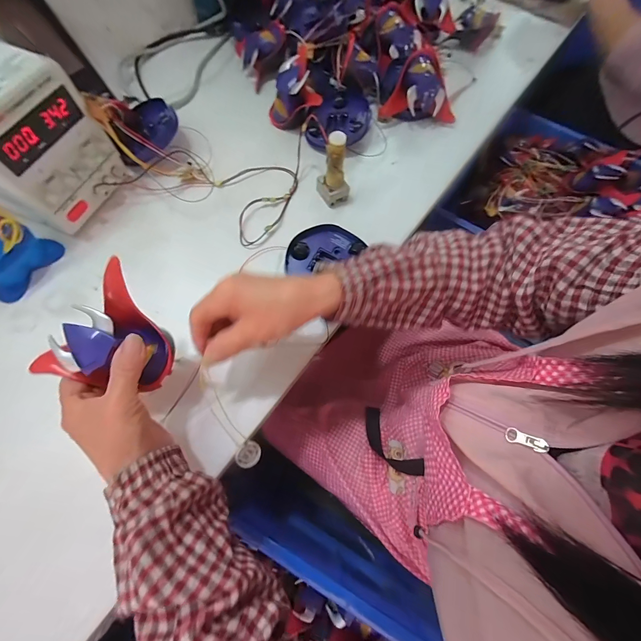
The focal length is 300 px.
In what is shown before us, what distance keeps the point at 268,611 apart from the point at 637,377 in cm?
28.6

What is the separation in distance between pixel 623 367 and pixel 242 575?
28.6 centimetres

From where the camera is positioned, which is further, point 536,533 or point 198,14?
point 198,14

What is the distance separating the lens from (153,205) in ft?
1.417

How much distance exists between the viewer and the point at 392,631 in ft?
1.240

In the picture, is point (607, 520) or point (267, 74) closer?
point (607, 520)

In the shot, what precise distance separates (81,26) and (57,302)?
42.8cm

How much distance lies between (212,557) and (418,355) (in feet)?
1.302

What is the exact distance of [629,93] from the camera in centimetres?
67.7

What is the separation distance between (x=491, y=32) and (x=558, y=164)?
31.1cm

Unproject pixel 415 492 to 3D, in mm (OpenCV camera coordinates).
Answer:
(118, 214, 379)

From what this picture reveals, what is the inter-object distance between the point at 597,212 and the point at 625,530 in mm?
637

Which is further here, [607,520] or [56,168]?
[56,168]

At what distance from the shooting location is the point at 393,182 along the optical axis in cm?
51.2

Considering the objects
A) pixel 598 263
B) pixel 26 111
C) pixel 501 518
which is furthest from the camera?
pixel 26 111

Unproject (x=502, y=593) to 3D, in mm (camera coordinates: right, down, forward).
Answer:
(103, 154, 171)

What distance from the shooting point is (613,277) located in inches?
8.84

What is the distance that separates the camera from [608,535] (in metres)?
0.171

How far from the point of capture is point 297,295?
0.256 m

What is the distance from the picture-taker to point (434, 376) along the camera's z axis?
1.532ft

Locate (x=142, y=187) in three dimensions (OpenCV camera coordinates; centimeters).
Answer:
(-26.0, -19.5, 44.5)

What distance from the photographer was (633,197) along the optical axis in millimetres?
584

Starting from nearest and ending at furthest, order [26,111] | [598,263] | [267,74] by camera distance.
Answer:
1. [598,263]
2. [26,111]
3. [267,74]
